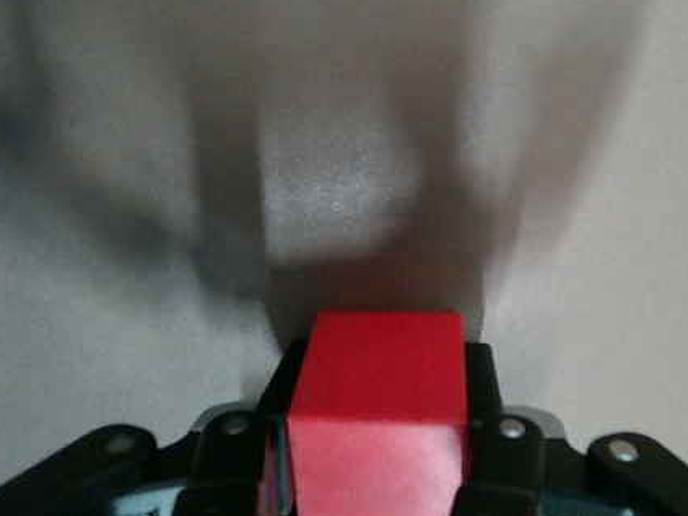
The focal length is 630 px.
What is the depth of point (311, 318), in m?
0.157
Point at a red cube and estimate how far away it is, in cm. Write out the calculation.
Position in the image: (376, 448)
Edges: (287, 428), (465, 428)
Size in pixels = 465 - 287 = 178 px
Real size ≈ 3.3 cm
Distance = focal length * real size / size in pixels = 630 * 3.3 / 178 = 11.7 cm
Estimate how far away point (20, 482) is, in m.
0.102
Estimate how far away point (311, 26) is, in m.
0.120
